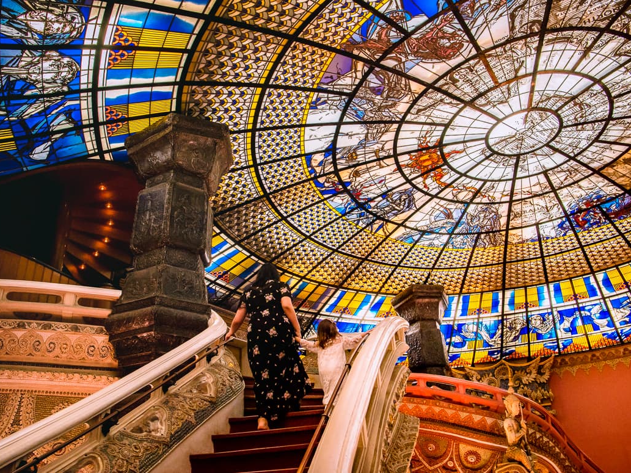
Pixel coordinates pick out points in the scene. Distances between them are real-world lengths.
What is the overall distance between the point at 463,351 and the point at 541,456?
4.99 meters

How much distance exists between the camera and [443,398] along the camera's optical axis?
25.3 feet

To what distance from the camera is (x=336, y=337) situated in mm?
4326

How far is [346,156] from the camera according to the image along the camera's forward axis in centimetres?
823

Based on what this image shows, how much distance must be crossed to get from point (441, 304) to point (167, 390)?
6.58 metres

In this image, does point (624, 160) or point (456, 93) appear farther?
point (624, 160)

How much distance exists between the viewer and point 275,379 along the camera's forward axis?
3713mm

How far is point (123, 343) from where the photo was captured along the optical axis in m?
3.83

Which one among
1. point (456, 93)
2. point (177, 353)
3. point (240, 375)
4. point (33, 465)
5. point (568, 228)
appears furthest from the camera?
point (568, 228)

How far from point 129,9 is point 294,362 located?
13.1ft

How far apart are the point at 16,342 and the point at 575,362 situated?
12.4 m

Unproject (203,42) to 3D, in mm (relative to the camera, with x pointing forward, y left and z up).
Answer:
(5642, 1345, 2339)

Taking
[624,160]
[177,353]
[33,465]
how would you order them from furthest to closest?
[624,160] > [177,353] > [33,465]

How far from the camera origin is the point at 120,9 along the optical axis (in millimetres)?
4866

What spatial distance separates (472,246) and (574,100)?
428cm

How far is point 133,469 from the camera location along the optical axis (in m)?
2.59

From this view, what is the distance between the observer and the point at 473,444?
25.2ft

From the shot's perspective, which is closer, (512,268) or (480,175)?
(480,175)

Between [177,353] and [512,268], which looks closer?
[177,353]

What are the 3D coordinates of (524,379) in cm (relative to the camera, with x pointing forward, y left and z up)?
(1219, -548, -377)

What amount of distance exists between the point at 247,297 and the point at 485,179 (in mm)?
6765

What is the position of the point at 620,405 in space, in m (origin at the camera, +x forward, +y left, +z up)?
(11.10, -7.32, -4.05)

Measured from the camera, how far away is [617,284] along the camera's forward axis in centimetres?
1122
